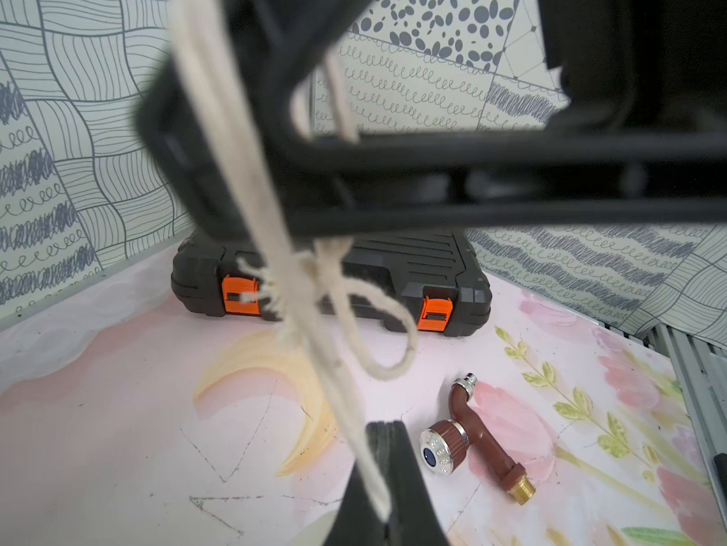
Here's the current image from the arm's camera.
The brown tap at x=468, y=434 to the point at x=23, y=212, how far? Don't use digits.
Answer: fifty centimetres
Looking at this photo, is the point at x=23, y=212 or the brown tap at x=468, y=434 farther from where the picture was taken?
Answer: the point at x=23, y=212
Order the point at x=679, y=505 and the point at x=452, y=112 by distance to the camera: which is closest?
Answer: the point at x=679, y=505
Which is closer: the point at x=87, y=20, the point at x=395, y=428?
Answer: the point at x=395, y=428
Could you estimate how far the point at x=515, y=301 is from the camera? Don't use digits.
Answer: forty-eight centimetres
